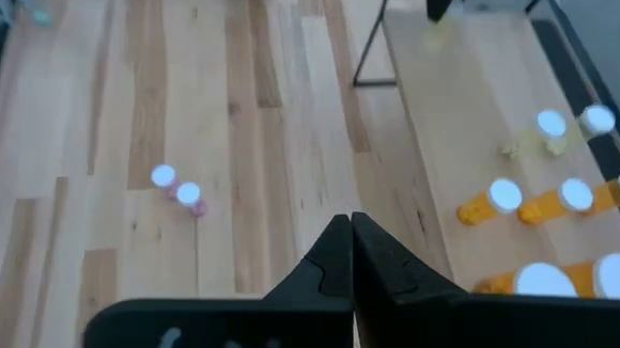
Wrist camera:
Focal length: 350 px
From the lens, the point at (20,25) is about 53.2 centimeters away.
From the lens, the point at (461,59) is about 40.5 centimeters away.
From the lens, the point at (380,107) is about 54.5 centimeters away.
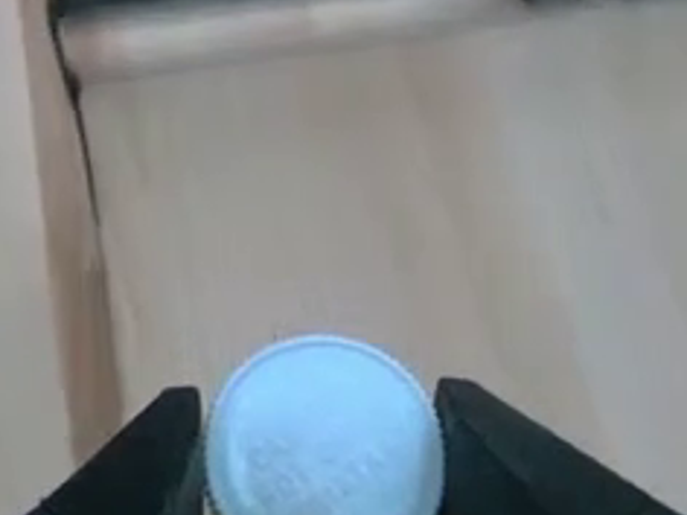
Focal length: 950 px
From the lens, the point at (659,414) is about 22.6 centimeters away.
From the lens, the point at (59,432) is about 34.7 centimeters away.
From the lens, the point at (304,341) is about 10.3 centimeters away.
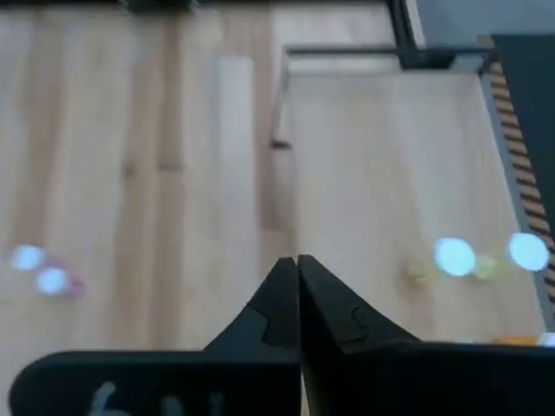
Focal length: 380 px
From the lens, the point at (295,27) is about 58.1 centimeters away.
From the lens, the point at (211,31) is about 56.6 centimeters away.
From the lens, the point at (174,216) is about 46.7 centimeters away.
